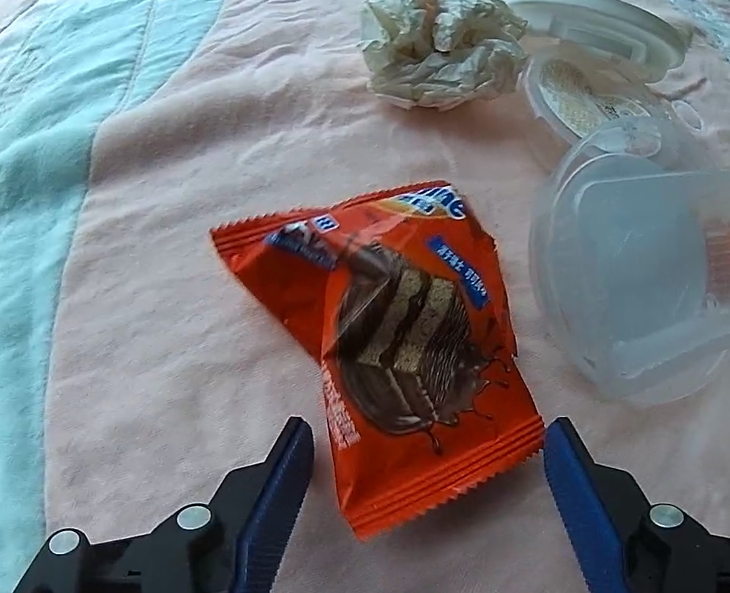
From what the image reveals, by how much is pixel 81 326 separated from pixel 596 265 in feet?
0.541

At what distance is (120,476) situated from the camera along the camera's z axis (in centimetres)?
11.9

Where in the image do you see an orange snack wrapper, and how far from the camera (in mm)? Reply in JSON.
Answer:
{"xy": [408, 339], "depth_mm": 110}

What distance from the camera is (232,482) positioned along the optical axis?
89 mm

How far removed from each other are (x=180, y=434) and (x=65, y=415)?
4.3 cm

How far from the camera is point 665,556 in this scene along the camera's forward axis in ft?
0.188

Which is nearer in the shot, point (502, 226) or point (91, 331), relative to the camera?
point (91, 331)

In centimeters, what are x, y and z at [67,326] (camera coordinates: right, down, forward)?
(-10.3, 0.9, 13.7)

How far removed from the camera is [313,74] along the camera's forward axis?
19.0 cm

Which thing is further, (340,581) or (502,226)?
(502,226)

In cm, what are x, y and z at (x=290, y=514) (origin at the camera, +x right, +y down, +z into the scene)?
(-1.8, 4.9, 9.7)

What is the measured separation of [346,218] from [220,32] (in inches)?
6.28

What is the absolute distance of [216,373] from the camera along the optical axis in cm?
13.5

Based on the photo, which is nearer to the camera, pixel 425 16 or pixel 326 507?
pixel 326 507

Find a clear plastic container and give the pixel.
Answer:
[651,278]

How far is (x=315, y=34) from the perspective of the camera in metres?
0.206

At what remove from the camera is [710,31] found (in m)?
0.282

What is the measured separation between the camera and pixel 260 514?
80mm

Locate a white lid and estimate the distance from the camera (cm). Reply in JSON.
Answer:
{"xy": [594, 27], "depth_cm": 14.8}

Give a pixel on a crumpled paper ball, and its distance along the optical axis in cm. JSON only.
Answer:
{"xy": [442, 53], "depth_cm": 16.3}

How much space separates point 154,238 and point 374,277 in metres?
0.088
